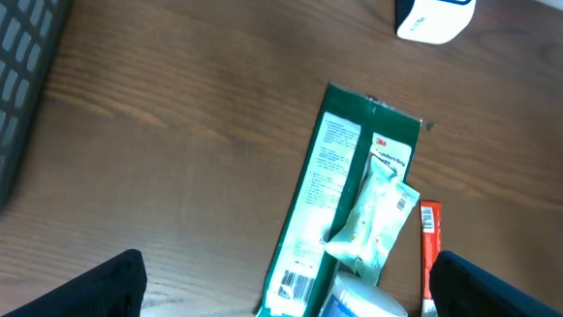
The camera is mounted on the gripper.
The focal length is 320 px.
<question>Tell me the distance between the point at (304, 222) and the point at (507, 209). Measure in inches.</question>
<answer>12.3 inches</answer>
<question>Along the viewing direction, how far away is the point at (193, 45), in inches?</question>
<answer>15.1 inches</answer>
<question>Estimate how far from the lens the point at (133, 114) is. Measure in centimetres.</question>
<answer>35.9 centimetres</answer>
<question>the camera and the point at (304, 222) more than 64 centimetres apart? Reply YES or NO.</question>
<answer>NO</answer>
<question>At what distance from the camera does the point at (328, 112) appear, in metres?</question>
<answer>0.402 metres</answer>
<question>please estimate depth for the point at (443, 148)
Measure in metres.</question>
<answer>0.441 metres</answer>
